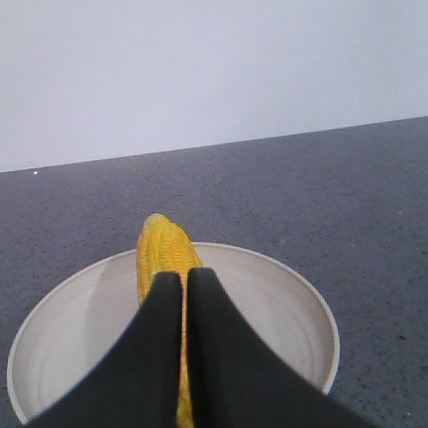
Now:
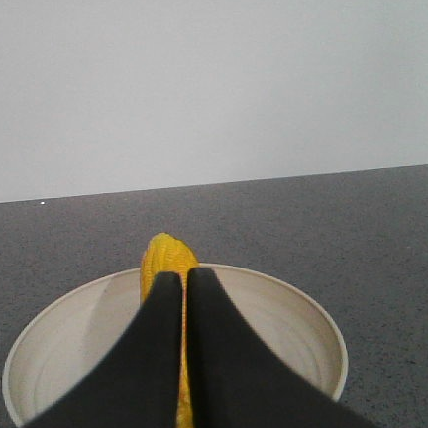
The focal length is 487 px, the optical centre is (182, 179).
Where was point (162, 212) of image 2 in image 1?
[156, 180]
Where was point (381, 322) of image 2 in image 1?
[372, 295]
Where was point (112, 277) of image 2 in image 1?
[109, 260]
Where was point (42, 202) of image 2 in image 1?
[34, 172]
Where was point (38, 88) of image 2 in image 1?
[22, 55]
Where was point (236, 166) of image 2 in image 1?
[229, 127]
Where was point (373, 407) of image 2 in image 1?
[363, 386]
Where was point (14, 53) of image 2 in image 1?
out of view
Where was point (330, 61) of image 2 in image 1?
[324, 15]
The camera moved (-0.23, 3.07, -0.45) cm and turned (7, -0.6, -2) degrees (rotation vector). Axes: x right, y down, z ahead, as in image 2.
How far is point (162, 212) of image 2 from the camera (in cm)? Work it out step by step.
Match in image 1: (156, 180)
Lens distortion: small
With the camera's turn undone = (156, 180) rotated by (-7, 0.6, 2) degrees = (160, 239)
Disparity in y = 239 − 212 = 27 px
Pixels from centre = 239 − 179 = 60 px
Depth = (focal length × move down − pixels from centre × move ahead) ÷ disparity = (487 × 3.07 − 60 × (-0.45)) ÷ 27 = (1495.09 − (-27)) ÷ 27 = 1522.09 ÷ 27 = 56.4 cm
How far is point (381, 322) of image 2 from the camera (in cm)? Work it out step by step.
Match in image 1: (372, 295)
Lens distortion: small
With the camera's turn undone = (372, 295) rotated by (-7, 0.6, 2) degrees = (380, 368)
Disparity in y = 368 − 322 = 46 px
Pixels from centre = 368 − 179 = 189 px
Depth = (focal length × move down − pixels from centre × move ahead) ÷ disparity = (487 × 3.07 − 189 × (-0.45)) ÷ 46 = (1495.09 − (-85.05)) ÷ 46 = 1580.14 ÷ 46 = 34.4 cm
